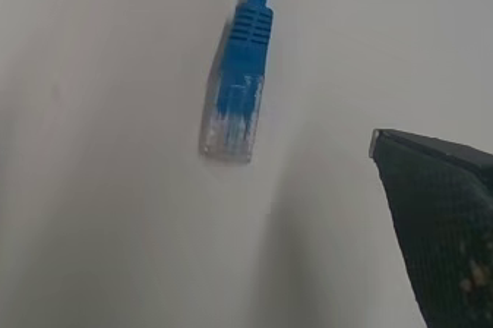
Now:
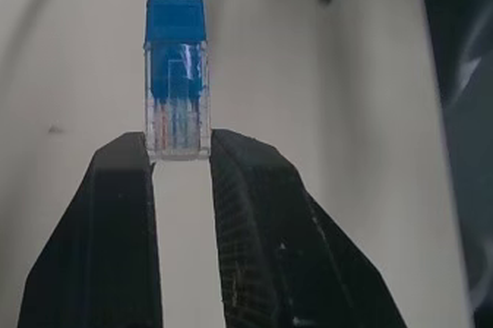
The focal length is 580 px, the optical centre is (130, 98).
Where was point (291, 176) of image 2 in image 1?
on the gripper
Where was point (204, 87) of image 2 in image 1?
moved
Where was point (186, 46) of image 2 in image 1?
moved
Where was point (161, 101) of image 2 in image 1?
moved
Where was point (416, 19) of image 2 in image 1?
out of view
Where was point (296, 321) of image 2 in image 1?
on the gripper
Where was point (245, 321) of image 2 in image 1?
on the gripper
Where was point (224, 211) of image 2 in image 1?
on the gripper
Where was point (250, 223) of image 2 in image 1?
on the gripper
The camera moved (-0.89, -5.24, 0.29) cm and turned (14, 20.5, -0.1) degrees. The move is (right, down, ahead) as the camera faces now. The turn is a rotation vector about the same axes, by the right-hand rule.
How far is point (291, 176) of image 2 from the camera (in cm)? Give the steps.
Match in image 1: it moves with the camera, so can't triangulate
Depth ≈ 7.8 cm
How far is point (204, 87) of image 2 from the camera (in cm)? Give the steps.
Match in image 1: it moved, so can't triangulate
Depth ≈ 9.7 cm
